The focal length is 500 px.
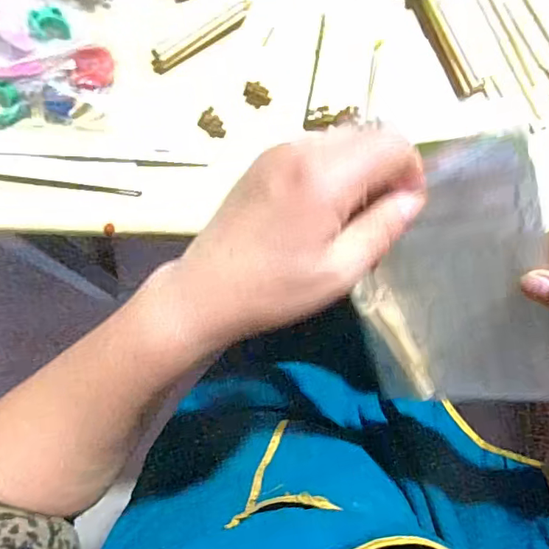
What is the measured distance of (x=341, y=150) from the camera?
8.88 inches

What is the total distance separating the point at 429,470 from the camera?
0.49 meters

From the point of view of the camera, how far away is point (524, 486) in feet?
1.37

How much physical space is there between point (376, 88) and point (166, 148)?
0.16m

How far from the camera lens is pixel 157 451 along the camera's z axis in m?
0.53

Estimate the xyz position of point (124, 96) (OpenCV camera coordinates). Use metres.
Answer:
(-0.107, -0.127, 0.404)

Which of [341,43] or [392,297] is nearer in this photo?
[392,297]

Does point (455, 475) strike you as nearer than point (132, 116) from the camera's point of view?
No

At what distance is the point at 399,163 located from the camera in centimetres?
23.3

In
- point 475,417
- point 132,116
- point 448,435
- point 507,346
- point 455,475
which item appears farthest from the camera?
point 475,417

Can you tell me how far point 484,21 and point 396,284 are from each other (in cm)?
22.9

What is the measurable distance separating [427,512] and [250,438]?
7.80 inches

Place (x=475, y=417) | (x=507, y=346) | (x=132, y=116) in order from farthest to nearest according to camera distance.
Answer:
(x=475, y=417) → (x=132, y=116) → (x=507, y=346)

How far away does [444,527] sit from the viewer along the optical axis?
1.378ft

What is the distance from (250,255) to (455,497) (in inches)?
14.23

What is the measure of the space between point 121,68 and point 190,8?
74 millimetres

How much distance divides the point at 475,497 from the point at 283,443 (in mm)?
193

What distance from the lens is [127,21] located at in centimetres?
41.9

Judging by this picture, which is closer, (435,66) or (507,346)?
(507,346)

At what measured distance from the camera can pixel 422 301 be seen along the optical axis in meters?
0.35

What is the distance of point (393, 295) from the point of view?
0.36 meters

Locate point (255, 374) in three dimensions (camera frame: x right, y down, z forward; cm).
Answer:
(-1.8, 12.1, 57.5)

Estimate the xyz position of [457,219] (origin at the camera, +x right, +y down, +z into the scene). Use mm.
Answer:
(116, -31, 308)
